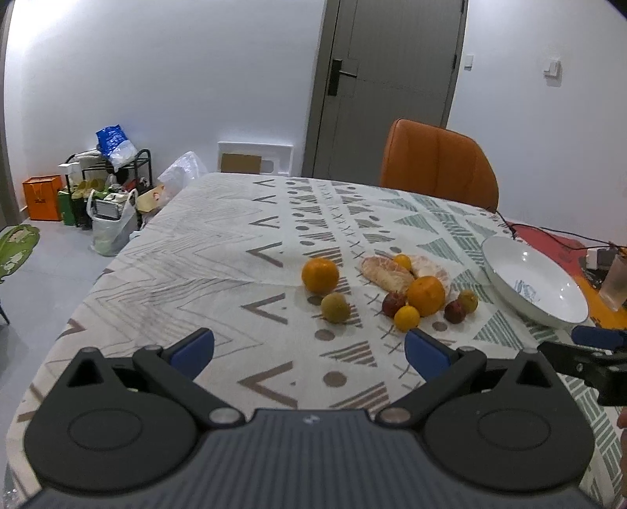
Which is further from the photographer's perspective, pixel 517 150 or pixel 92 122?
pixel 92 122

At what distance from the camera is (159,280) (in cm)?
27.5

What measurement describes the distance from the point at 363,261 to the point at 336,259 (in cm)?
3.4

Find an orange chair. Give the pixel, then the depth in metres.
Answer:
(439,164), 0.865 metres

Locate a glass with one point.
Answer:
[617, 286]

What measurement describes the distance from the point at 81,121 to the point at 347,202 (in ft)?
6.734

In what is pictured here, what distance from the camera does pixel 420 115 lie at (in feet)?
5.223

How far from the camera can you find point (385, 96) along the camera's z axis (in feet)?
5.005

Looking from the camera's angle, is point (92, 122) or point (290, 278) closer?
point (290, 278)

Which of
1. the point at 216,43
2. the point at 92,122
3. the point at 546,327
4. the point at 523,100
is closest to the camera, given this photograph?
the point at 546,327

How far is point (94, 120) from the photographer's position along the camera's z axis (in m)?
1.391

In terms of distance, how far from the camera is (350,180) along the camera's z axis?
1816mm

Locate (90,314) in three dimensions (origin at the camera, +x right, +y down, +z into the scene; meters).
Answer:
(-0.209, 0.051, 0.215)

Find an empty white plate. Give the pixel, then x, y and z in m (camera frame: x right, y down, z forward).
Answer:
[533,282], at (0.362, 0.034, 0.371)

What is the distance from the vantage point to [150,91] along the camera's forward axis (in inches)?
54.02

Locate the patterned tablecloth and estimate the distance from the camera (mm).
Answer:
[219,242], 345 mm

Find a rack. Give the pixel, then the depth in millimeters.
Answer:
[145,158], 1553 millimeters

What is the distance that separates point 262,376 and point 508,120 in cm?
152.2

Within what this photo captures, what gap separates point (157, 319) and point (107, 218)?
156.8 cm

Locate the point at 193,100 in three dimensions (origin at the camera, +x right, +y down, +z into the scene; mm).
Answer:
(-704, -966, 1457)

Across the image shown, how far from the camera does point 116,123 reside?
4.725ft

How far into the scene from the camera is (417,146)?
0.808 m
